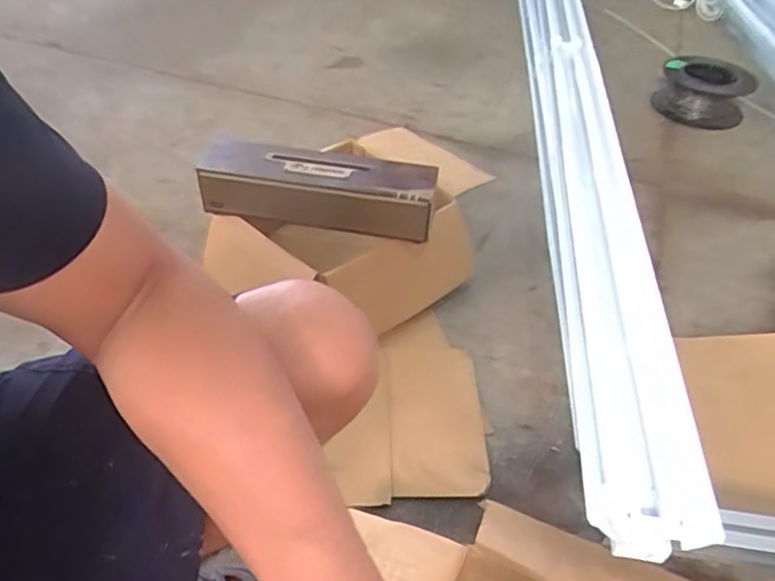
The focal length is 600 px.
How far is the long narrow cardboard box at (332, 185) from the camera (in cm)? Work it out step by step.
Endpoints: (196, 171), (433, 205)
Actual size ≈ 40.2 cm
Size in pixels = √((433 - 196)² + (205 - 171)²) = 239 px
Depth = focal length · actual size / size in pixels = 600 · 40.2 / 239 = 100.9 cm
